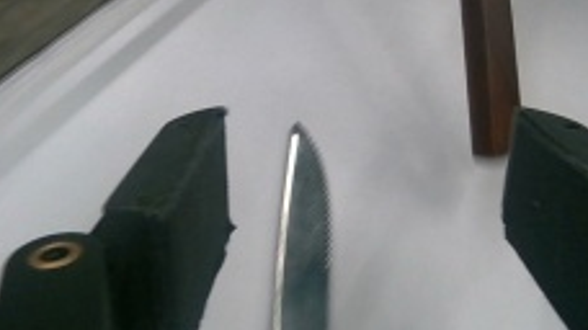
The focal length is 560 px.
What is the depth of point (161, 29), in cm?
22.9
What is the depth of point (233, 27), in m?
0.235
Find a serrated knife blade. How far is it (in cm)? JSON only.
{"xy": [300, 256], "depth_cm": 16.9}
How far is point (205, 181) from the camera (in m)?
0.086
